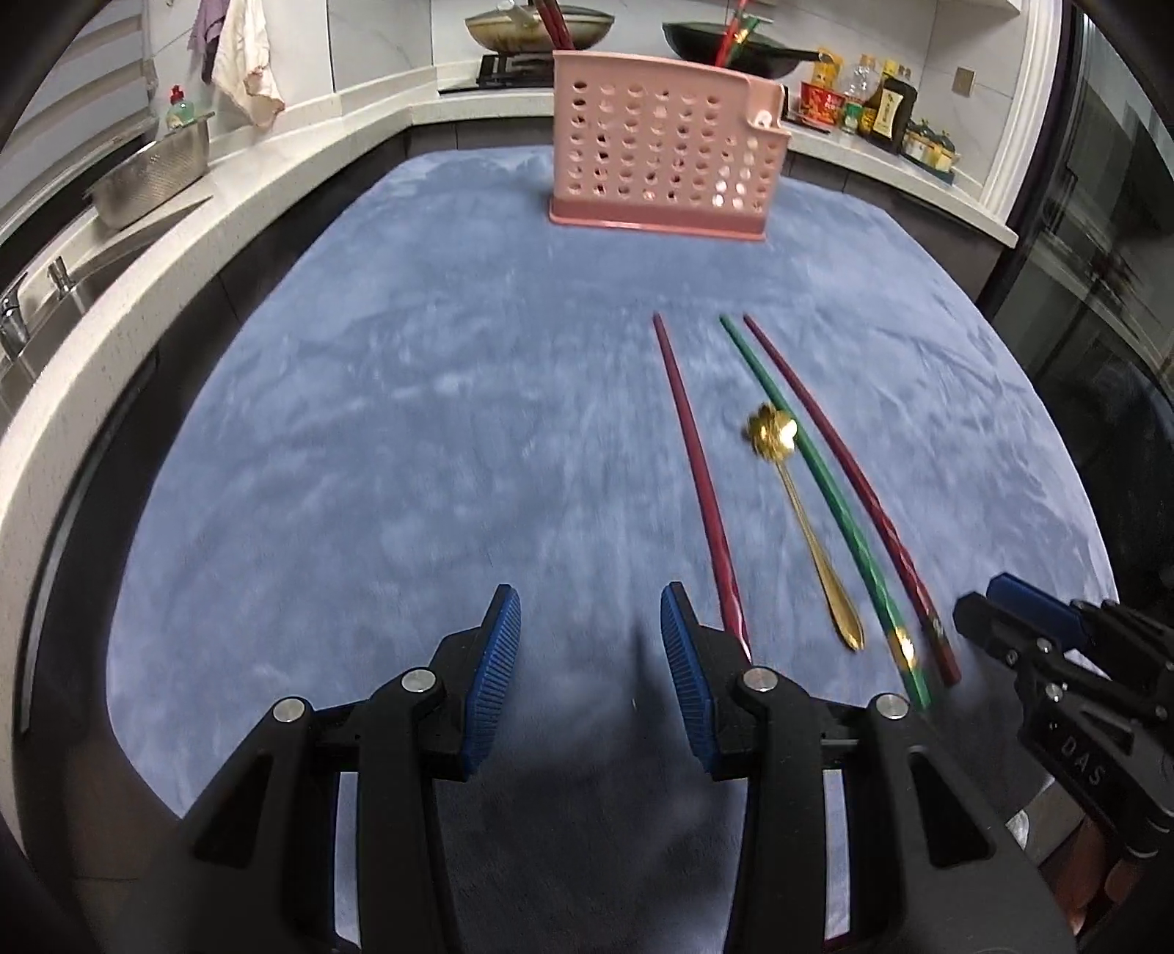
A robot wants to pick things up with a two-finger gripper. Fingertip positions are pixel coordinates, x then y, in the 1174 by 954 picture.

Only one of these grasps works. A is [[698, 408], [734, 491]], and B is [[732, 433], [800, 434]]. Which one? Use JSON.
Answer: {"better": "B", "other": "misses"}

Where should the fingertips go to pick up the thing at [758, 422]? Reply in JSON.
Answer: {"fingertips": [[728, 413], [812, 465]]}

